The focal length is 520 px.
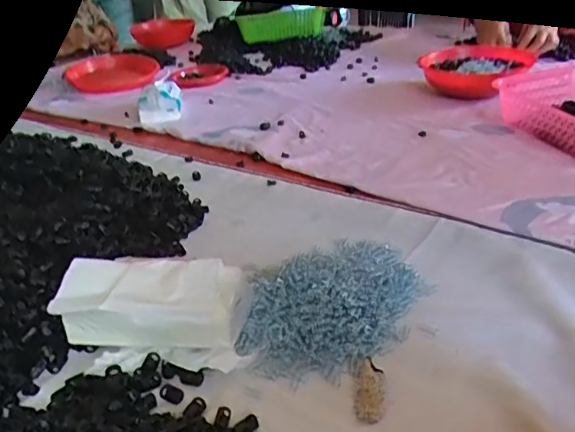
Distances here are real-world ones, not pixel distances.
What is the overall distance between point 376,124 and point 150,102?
449 millimetres

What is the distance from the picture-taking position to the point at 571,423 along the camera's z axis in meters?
0.41

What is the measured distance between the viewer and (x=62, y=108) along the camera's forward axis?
1205mm

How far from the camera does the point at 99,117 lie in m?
1.14

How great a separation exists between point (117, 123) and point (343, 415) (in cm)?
85.8

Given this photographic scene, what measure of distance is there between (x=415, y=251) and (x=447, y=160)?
0.743 ft

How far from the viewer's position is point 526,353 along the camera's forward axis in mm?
476

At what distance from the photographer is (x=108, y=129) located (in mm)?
1071

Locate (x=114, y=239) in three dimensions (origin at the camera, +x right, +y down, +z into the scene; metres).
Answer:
(-0.208, 0.028, 0.636)

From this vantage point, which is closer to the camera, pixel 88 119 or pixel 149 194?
pixel 149 194

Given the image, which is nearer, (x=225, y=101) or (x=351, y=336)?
(x=351, y=336)

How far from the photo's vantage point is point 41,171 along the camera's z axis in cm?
82.1

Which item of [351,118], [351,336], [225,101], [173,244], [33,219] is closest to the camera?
[351,336]

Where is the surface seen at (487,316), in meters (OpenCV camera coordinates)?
(0.206, 0.103, 0.533)

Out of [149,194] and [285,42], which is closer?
[149,194]

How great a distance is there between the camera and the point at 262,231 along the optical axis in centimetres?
70.5

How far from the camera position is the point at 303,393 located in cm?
45.4

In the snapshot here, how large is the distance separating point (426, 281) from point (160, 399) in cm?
30.3

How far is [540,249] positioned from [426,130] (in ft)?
1.16

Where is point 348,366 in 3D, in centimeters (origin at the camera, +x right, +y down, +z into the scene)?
(5.6, 13.7, 47.9)

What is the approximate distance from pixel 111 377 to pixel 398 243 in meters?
0.36

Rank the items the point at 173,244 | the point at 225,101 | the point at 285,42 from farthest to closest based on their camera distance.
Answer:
the point at 285,42, the point at 225,101, the point at 173,244

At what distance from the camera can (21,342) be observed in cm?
50.4
